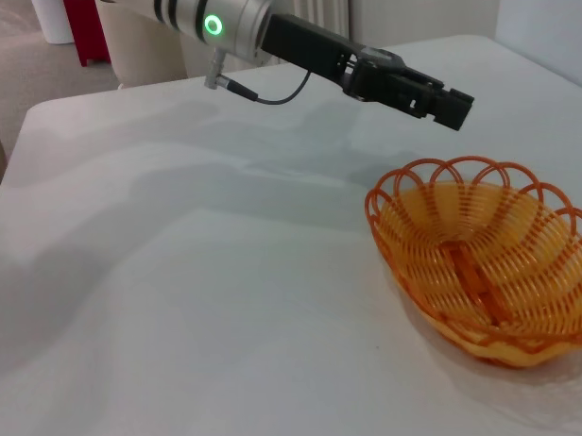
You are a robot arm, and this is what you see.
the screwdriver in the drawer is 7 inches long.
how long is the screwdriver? the screwdriver is 7 inches long.
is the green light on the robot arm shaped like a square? no, it's a ring
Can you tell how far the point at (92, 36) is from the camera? Around 2722 millimeters
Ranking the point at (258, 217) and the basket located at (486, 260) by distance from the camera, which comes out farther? The point at (258, 217)
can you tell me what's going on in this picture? a robot arm with a black gripper reaches over a white table with a woven orange basket on it.
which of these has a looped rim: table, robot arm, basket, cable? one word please basket
